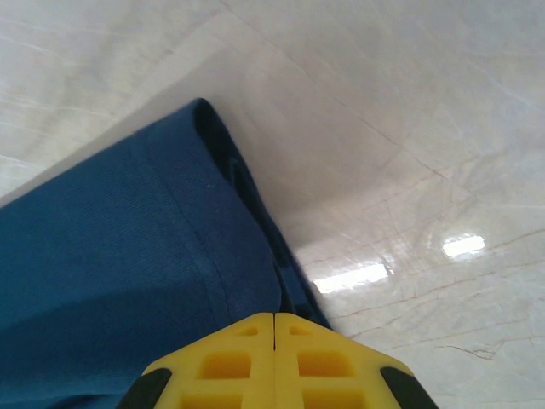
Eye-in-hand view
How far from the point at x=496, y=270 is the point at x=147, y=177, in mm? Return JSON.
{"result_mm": 125}

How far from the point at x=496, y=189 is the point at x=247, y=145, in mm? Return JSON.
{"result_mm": 82}

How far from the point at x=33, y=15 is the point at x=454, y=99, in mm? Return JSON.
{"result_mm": 135}

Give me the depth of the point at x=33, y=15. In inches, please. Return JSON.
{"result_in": 4.3}

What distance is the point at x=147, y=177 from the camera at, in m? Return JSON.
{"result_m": 0.115}

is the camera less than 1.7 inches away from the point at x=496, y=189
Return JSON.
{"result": false}

